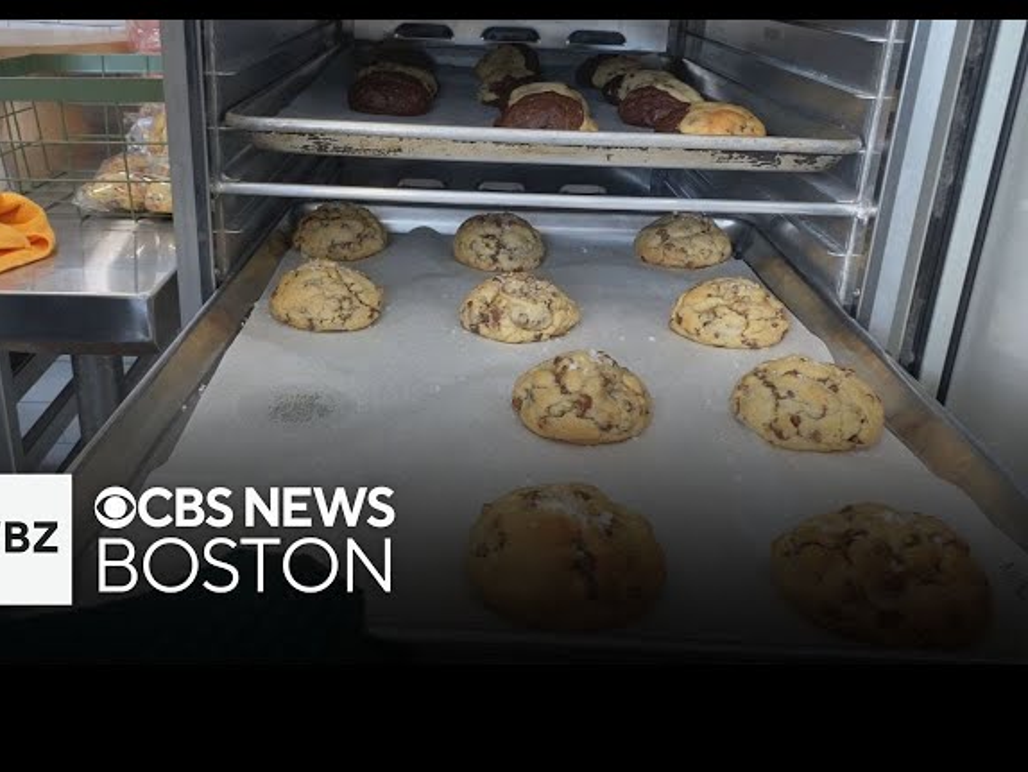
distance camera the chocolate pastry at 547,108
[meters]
It's about 1.055m away.
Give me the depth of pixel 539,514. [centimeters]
Looks like 75.5cm.
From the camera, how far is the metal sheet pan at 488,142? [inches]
It's about 37.0in away.
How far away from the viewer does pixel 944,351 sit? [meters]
Roughly 0.887m from the viewpoint.
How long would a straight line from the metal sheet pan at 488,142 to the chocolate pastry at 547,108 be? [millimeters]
Straight line: 132mm.
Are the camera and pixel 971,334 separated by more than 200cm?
No.
